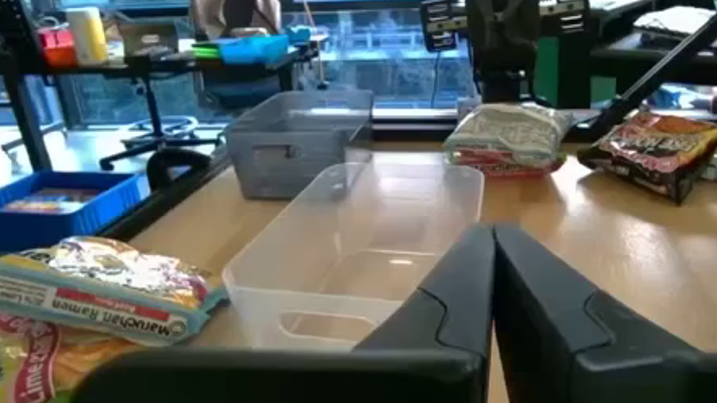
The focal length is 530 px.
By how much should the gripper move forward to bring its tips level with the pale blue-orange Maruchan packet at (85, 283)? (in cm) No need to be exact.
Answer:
The pale blue-orange Maruchan packet at (85, 283): 18 cm.
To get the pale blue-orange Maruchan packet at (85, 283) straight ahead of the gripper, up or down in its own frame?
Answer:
You'd move down.
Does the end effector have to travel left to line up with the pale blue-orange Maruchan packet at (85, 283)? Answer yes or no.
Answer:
yes
